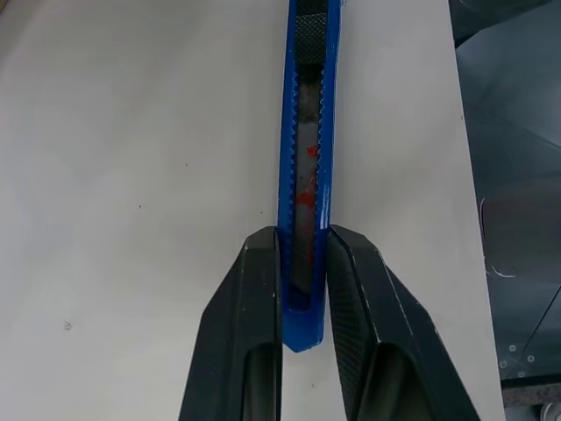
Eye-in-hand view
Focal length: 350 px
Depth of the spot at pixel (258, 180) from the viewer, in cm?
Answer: 10.7
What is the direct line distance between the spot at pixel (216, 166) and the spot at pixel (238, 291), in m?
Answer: 0.052
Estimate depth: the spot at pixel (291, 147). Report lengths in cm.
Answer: 9.8
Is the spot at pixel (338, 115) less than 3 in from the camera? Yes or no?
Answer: No
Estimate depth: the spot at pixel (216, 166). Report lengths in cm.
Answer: 10.8
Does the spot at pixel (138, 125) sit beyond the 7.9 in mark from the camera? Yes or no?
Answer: No
